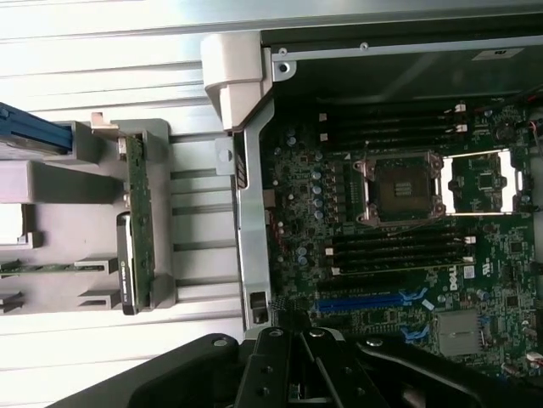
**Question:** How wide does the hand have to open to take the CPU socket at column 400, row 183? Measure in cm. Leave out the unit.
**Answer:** 8.3

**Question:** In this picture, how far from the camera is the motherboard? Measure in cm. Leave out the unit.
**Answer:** 35.2

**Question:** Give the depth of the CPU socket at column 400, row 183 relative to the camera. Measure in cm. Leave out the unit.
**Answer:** 35.2

